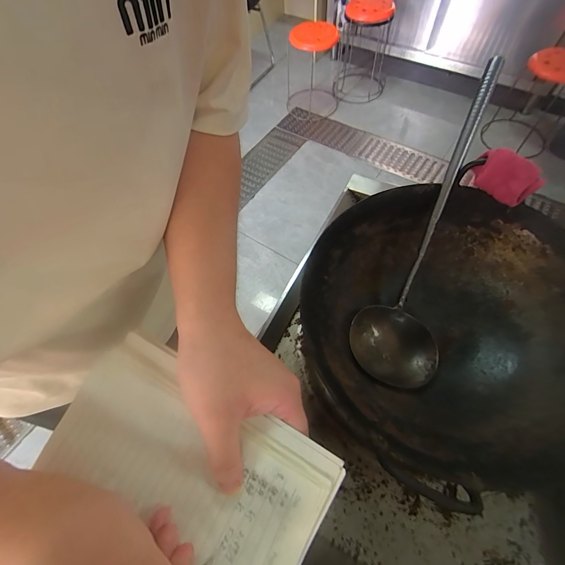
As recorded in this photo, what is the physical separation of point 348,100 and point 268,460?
246.6 centimetres

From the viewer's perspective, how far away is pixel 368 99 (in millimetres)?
2047

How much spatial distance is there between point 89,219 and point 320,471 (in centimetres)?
23.6

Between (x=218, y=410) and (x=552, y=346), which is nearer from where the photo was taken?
(x=218, y=410)

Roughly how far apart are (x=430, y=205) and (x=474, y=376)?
0.864 ft

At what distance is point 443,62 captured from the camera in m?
2.027

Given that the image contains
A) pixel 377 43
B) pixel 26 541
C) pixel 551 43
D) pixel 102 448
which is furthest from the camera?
pixel 377 43

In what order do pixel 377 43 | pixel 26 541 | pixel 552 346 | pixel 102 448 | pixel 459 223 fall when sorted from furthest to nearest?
pixel 377 43, pixel 459 223, pixel 552 346, pixel 102 448, pixel 26 541

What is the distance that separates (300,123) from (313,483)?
2.242m

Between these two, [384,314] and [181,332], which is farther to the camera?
[384,314]

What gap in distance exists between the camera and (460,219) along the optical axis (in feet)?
1.596

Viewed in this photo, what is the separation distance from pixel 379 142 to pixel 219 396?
203.9cm

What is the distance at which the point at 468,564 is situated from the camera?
14.38 inches

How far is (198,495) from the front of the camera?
21.3 centimetres

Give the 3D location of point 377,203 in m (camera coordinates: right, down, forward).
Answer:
(0.151, -0.125, 0.477)

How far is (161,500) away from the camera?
0.693 feet

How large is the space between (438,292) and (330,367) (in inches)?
10.18

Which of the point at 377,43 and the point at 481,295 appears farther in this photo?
the point at 377,43

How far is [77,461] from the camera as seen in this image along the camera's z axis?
0.736 ft

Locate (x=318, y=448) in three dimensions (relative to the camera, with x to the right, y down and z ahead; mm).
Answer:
(25, 118, 212)

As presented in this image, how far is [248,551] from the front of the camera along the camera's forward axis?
19.9cm

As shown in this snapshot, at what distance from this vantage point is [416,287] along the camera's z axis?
1.730 ft

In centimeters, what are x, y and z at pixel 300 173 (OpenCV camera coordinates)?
(11.2, -66.3, 182.1)
